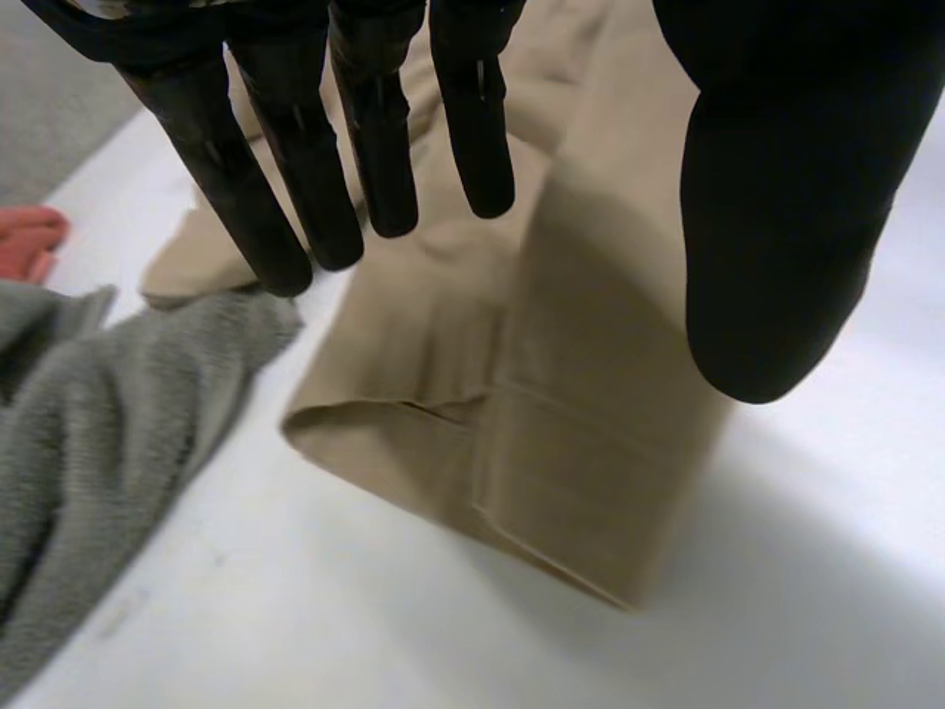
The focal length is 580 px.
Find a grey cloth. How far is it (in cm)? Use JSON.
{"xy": [123, 412], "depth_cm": 25.0}
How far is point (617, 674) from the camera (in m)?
0.144
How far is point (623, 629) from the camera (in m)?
0.148
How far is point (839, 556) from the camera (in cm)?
13.7
